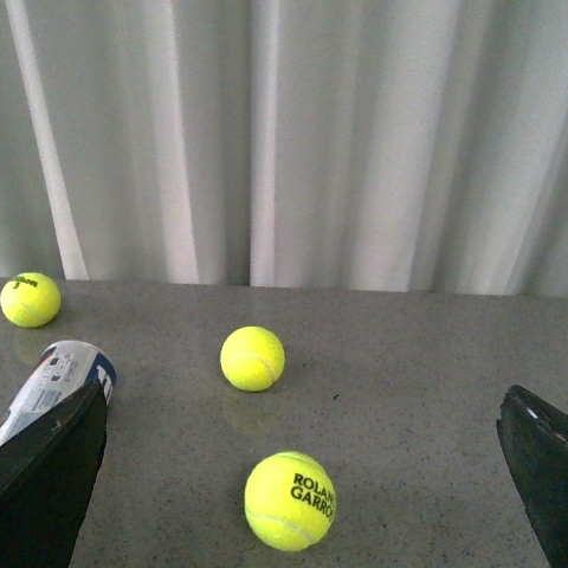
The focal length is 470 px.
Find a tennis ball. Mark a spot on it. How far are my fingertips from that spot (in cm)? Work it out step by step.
Where the fingertips would meet: pixel (293, 395), depth ≈ 10.0 cm
Tennis ball: pixel (291, 502), depth ≈ 32.9 cm
Forward = object depth - fingertip depth = 32.9 - 10.0 = 22.9 cm
Right of the fingertips ≈ 1.7 cm
Down from the fingertips ≈ 12.6 cm
Distance = sqrt(forward^2 + right^2 + down^2) = sqrt(22.9^2 + 1.7^2 + 12.6^2) = 26.2 cm
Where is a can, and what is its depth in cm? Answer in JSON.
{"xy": [70, 366], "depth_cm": 41.7}
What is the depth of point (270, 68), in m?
0.532
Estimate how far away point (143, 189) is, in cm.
66.1
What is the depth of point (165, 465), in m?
0.418
